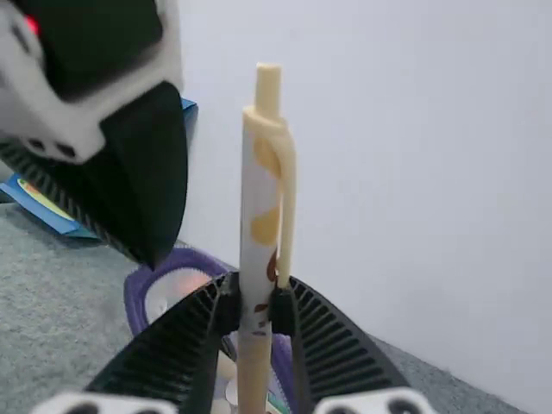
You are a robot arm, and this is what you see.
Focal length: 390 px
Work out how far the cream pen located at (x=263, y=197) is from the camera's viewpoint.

10.9 centimetres.

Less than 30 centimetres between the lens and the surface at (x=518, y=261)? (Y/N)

N.

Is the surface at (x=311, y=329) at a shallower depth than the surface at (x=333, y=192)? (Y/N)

Y.

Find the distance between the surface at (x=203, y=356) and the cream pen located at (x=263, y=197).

4.4 centimetres.

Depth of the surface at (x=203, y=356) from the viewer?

9.1 centimetres.

